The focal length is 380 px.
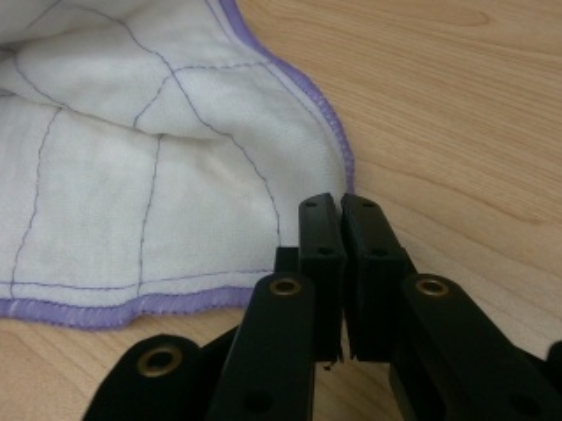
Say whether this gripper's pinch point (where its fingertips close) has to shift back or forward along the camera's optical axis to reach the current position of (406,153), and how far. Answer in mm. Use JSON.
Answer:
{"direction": "forward", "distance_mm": 29}

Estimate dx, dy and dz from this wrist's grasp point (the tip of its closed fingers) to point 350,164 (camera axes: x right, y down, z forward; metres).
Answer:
(0.011, -0.023, 0.025)

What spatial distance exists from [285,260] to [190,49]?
0.118 meters

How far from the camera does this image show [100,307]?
0.334 ft

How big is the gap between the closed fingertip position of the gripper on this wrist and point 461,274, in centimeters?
4.5

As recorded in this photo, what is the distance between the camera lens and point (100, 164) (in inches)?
5.31

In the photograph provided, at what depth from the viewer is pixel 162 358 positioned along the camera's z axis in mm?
60

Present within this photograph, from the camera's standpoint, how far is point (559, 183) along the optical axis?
129mm

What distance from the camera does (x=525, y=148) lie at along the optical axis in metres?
0.137

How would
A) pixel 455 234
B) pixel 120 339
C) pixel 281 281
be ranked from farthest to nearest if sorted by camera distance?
pixel 455 234 > pixel 120 339 > pixel 281 281

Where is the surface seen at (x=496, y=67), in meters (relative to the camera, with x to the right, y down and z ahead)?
(0.092, -0.061, 0.157)

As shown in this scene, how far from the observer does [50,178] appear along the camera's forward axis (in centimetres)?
13.2

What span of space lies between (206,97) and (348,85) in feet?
0.203

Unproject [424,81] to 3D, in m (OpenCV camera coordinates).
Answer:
(0.060, -0.054, 0.157)

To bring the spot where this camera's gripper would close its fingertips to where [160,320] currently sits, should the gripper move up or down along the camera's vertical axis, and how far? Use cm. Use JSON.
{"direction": "down", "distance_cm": 2.2}

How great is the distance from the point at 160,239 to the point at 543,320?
0.114m

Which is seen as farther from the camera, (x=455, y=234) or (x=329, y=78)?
(x=329, y=78)

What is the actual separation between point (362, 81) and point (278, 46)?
0.144ft

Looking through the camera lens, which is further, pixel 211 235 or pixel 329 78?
pixel 329 78

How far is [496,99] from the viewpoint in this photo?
14.9cm

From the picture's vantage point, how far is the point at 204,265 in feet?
0.336

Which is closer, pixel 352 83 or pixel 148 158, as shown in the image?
pixel 148 158

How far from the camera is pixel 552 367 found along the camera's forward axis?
5.4cm

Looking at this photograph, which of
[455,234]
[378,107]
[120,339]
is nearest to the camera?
[120,339]

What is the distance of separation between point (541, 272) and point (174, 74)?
0.145 metres

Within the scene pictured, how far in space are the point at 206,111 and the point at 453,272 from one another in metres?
0.097

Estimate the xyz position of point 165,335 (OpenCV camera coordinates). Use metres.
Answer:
(-0.019, 0.020, 0.063)
